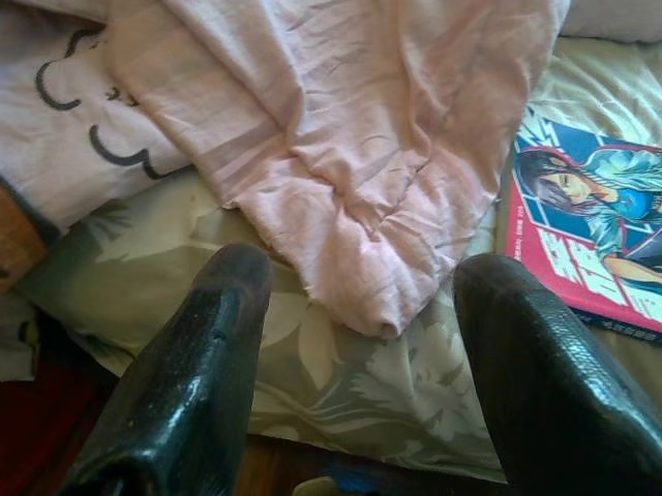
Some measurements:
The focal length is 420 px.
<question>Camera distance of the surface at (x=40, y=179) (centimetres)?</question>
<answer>20.1 cm</answer>
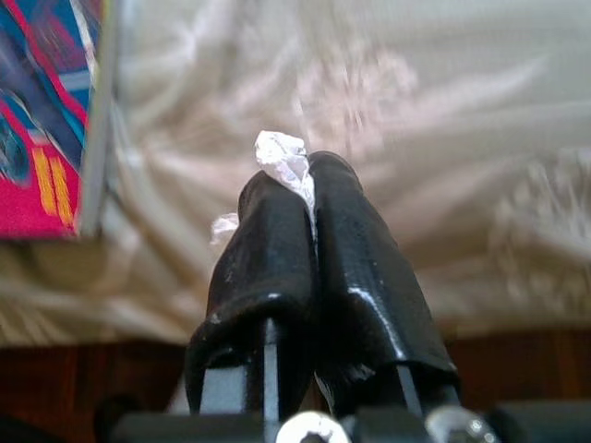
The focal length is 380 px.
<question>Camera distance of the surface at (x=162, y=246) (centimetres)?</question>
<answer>17.7 cm</answer>
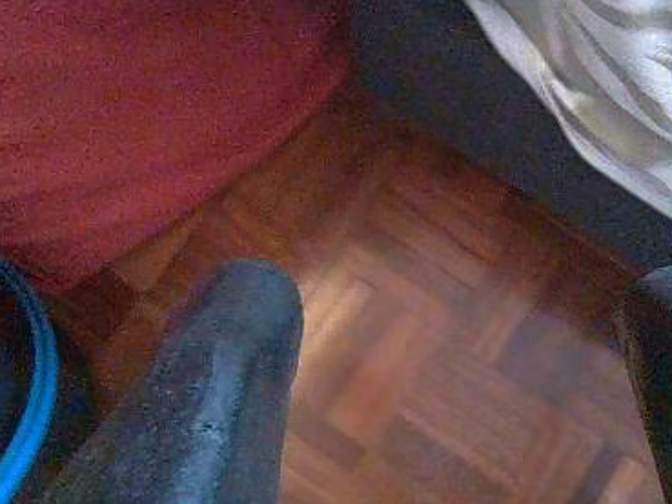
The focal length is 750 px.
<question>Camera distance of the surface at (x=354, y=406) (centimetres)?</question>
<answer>66.9 cm</answer>
